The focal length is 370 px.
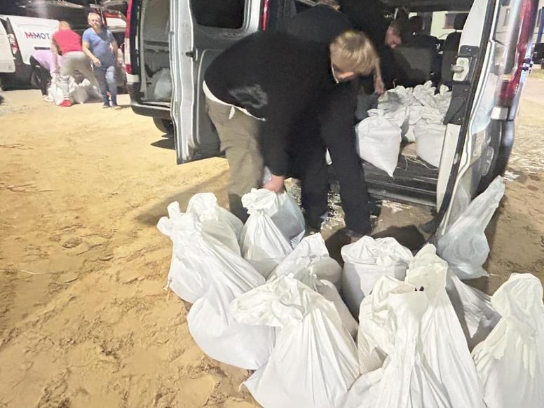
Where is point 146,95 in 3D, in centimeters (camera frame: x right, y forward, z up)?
(-157, 487, 142)

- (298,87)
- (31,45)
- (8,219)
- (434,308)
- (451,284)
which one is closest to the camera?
(434,308)

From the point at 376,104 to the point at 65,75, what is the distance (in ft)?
21.1

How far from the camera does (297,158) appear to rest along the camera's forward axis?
246 centimetres

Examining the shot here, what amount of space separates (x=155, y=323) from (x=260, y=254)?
0.59m

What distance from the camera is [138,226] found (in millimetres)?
2792

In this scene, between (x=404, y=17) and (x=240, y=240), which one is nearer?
(x=240, y=240)

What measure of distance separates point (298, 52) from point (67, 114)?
5.84 metres

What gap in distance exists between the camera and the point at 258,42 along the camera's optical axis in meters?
1.96

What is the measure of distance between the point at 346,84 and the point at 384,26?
2562 millimetres

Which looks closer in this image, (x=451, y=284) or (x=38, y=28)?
(x=451, y=284)

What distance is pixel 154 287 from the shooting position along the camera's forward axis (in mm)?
2138

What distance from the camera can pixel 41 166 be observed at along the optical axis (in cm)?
401

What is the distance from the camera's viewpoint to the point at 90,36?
258 inches

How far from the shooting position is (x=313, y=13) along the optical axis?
2247 millimetres

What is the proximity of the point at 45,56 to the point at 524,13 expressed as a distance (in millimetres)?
9266

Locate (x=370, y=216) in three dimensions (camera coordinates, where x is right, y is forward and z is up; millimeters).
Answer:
(724, 2589, -86)

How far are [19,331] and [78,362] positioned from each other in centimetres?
39

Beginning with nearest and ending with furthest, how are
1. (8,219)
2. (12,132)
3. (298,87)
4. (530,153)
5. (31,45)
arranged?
(298,87) → (8,219) → (530,153) → (12,132) → (31,45)

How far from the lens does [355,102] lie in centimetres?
223

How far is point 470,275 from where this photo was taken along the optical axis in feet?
6.35

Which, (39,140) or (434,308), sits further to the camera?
(39,140)

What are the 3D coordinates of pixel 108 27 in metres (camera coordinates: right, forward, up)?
(-3.17, 7.47, 3.52)
